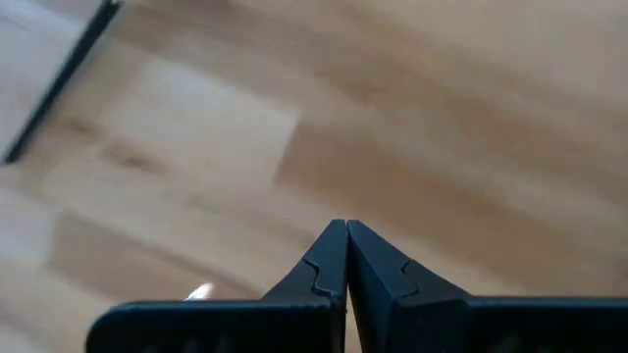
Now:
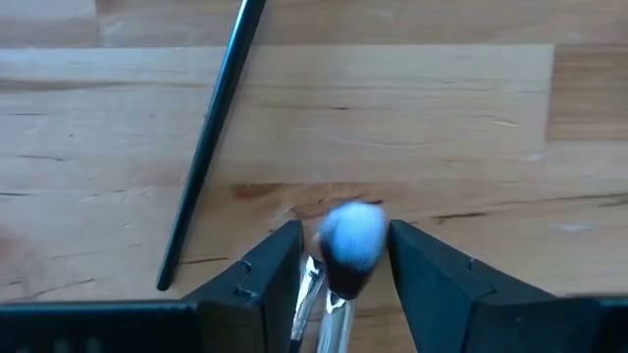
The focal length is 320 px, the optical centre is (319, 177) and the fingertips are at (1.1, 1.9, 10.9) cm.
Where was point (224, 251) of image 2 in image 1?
[53, 157]
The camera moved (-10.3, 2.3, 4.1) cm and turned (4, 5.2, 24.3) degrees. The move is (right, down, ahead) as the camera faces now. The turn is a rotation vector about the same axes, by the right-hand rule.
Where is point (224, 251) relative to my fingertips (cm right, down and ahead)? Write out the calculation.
In image 1: (53, 157)
Lens distortion: small
Corrected for the turn = (53, 157) rotated by (-4, -5.2, -24.3) degrees = (19, 306)
Parallax in x = 19 - 224 = -205 px
Pixels from centre = 19 - 319 = -300 px
Depth = (focal length * move right - pixels from centre * move ahead) / parallax = (320 * (-10.3) - (-300) * 4.1) / (-205) = (-3296 - (-1230)) / (-205) = -2066 / (-205) = 10.1 cm
Right of the camera = (x - centre x) * depth / focal length = (224 - 319) * 10.1 / 320 = -3.0 cm
Down from the camera = (y - centre y) * depth / focal length = (251 - 177) * 10.1 / 320 = 2.3 cm
From the fingertips = (right, down, depth) - fingertips = (-3.0, 2.3, 10.1) - (1.1, 1.9, 10.9) = (-4.1, 0.4, -0.8) cm
Between the fingers? maybe
